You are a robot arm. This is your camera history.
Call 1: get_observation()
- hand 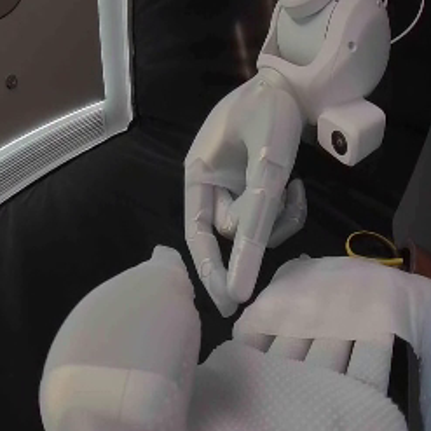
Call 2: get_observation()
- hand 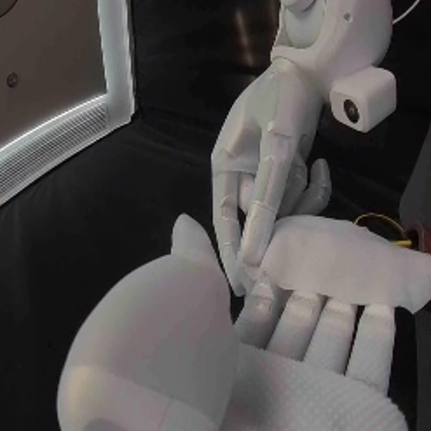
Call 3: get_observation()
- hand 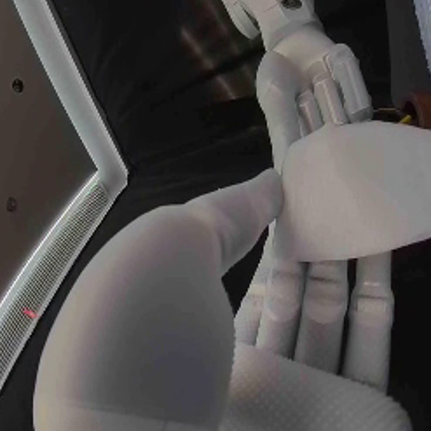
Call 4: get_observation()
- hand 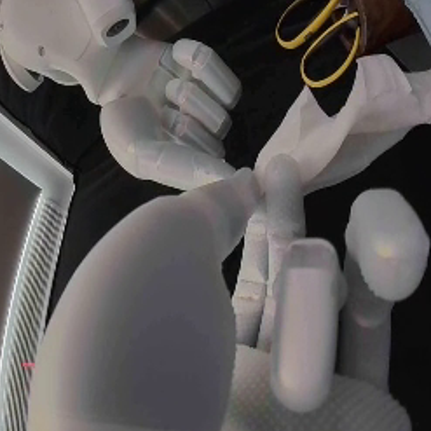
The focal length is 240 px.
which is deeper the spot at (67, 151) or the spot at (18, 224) spot at (67, 151)
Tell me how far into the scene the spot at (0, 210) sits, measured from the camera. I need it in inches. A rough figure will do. 38
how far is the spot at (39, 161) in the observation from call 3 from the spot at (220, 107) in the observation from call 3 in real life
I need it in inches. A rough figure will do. 40
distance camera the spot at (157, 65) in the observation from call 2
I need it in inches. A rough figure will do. 53
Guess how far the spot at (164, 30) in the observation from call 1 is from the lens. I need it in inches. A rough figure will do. 48
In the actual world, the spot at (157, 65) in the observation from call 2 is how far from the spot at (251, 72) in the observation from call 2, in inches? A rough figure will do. 25
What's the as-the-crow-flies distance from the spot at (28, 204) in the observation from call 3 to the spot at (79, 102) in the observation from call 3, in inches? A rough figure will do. 24
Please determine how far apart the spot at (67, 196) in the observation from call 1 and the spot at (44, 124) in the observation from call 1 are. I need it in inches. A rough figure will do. 16
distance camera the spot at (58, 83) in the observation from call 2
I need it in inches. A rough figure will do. 41
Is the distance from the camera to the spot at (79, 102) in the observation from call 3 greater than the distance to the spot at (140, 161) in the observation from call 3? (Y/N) N
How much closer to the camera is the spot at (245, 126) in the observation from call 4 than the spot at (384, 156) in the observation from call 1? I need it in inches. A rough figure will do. 6
